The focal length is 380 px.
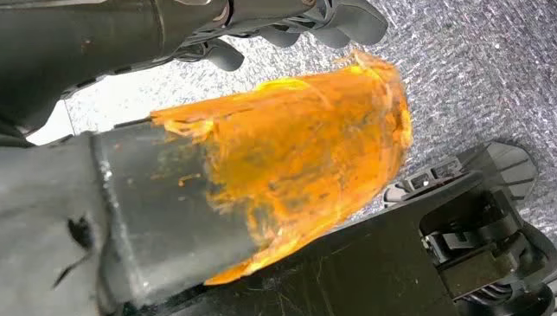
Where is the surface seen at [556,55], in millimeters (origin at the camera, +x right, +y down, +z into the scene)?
(343, -126, 450)

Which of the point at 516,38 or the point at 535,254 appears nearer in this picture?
the point at 535,254

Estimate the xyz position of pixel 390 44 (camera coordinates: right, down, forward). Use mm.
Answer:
(175, -177, 576)

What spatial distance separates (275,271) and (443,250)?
0.12 m

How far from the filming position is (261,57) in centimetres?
71.2

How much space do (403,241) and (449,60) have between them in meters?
0.44

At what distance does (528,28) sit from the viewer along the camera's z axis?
1.522 feet

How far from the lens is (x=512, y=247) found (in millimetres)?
179

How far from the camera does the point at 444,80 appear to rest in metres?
0.53

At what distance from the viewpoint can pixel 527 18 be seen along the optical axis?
464 mm

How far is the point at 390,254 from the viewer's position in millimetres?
164

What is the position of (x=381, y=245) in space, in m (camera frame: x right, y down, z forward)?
(0.045, 0.038, 0.164)

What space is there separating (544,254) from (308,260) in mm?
133

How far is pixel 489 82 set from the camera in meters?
0.50

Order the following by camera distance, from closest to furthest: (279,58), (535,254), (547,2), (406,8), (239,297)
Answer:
1. (239,297)
2. (535,254)
3. (547,2)
4. (406,8)
5. (279,58)

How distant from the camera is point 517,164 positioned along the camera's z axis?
478 mm

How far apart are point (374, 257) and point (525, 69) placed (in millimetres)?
445

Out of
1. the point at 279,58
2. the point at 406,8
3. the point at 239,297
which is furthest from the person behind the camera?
the point at 279,58

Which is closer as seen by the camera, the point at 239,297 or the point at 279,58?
the point at 239,297

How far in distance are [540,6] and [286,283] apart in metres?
0.51

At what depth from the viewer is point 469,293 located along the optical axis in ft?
0.56

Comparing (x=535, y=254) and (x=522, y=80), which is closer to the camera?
(x=535, y=254)
